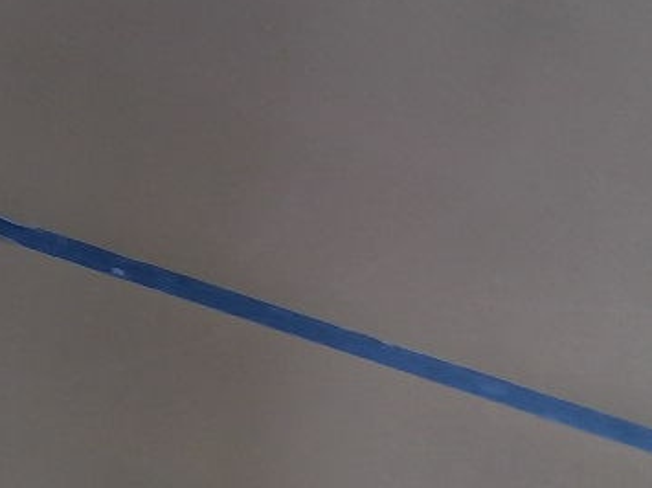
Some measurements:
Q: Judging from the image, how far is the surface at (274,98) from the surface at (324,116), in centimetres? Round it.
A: 2 cm
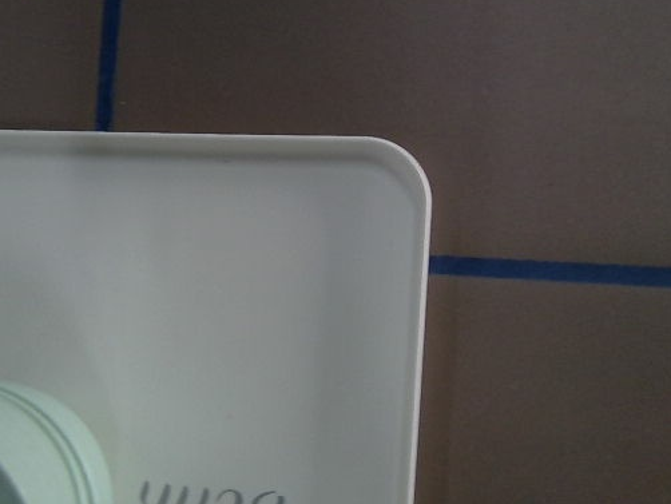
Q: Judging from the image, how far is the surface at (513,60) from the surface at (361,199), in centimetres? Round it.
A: 11 cm
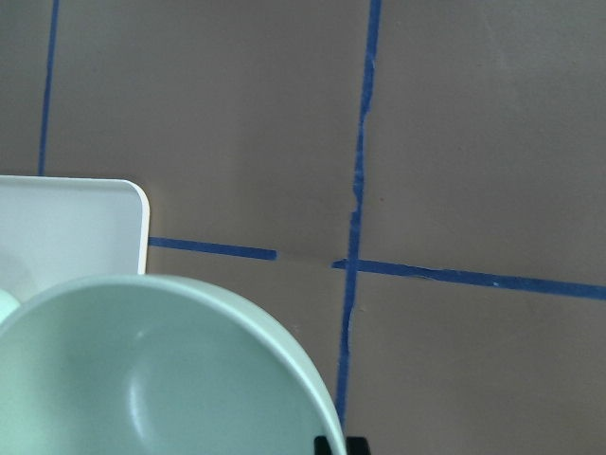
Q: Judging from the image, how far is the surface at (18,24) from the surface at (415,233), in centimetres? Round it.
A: 57 cm
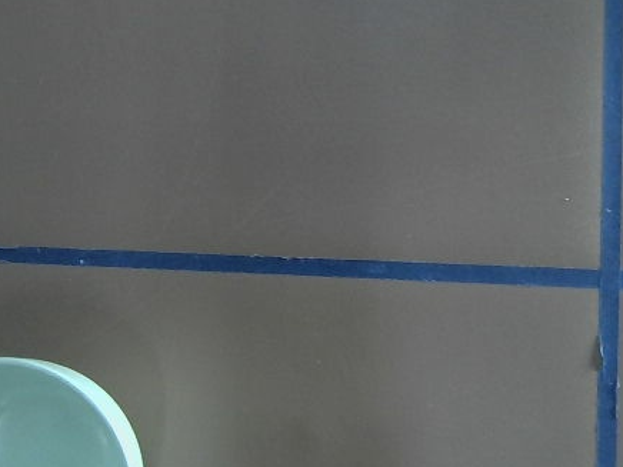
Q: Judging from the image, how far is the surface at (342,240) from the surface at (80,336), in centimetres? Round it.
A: 16 cm
